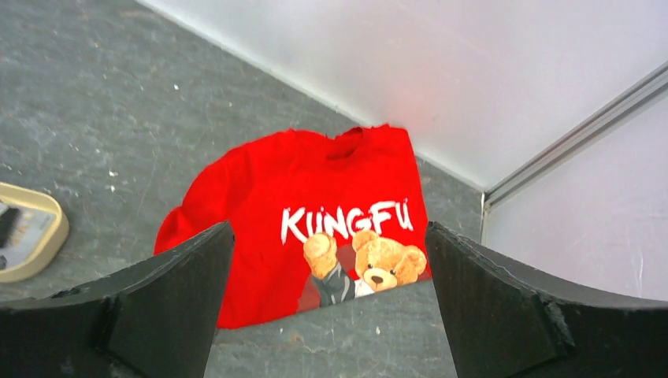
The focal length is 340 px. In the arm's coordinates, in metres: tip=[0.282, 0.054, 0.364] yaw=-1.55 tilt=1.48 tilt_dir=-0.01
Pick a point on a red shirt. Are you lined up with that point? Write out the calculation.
Red shirt: pixel (298, 181)
Where the gripper would land if it went straight down: (241, 350)
Error right in the picture ≈ 0.054 m
Error up in the picture ≈ 0.262 m
Picture right, in the arm's axes = (cos(yaw), sin(yaw)) = (cos(-1.55), sin(-1.55)) = (0.021, -1.000)
Picture up, in the arm's axes = (-sin(yaw), cos(yaw)) = (1.000, 0.021)
Move = error right * picture right + error up * picture up = 0.054 * (0.021, -1.000) + 0.262 * (1.000, 0.021) = (0.263, -0.048) m
New position = tip + move = (0.282, 0.054) + (0.263, -0.048) = (0.545, 0.006) m
Length of the move = sqrt(0.263^2 + (-0.048)^2) = 0.267 m
Lined up (within 0.02 m)? 0.267 >= 0.02, so no
